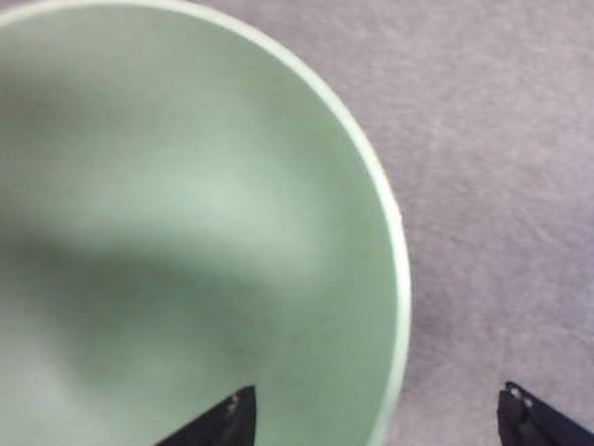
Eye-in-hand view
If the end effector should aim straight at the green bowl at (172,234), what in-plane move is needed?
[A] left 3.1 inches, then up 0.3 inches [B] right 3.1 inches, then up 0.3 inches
A
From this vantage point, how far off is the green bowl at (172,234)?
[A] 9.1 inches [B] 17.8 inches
A
